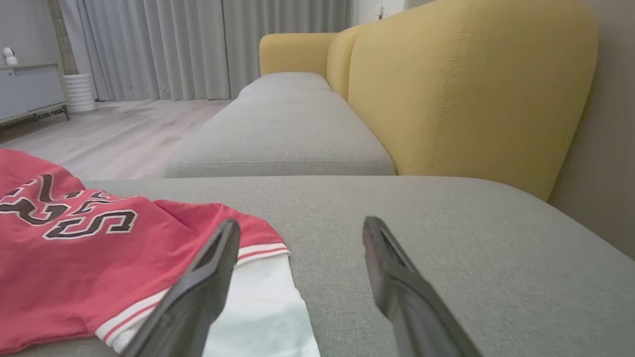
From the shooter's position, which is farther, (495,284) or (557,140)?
(557,140)

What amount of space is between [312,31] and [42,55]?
2802mm

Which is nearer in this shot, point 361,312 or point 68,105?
point 361,312

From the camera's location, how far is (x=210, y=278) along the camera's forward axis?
79mm

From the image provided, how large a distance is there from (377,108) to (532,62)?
1.517 feet

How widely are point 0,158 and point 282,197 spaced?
32.5cm

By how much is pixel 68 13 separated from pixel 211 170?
3.896 m

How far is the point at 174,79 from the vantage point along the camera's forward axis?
3.730 metres

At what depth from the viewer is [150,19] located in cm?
347.8

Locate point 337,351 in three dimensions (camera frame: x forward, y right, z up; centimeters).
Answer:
(20.5, 1.4, -12.1)

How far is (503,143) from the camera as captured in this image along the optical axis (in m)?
0.627

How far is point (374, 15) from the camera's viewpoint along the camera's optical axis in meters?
2.436

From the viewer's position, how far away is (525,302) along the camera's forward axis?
25.6cm

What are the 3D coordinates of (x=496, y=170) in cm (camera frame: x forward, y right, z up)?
(64.9, 36.4, 1.5)

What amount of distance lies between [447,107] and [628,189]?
0.339 m

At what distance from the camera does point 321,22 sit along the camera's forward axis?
3631 mm

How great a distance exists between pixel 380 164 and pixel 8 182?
64.5 centimetres

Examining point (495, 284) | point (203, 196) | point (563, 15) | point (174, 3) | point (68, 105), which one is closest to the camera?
point (495, 284)

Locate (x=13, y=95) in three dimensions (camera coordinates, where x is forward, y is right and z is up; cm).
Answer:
(212.7, -228.2, 63.5)

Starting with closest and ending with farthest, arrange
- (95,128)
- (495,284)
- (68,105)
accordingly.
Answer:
(495,284)
(95,128)
(68,105)

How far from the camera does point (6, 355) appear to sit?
0.183 m

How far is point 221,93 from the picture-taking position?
12.592 feet

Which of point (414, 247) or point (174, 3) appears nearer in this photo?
point (414, 247)
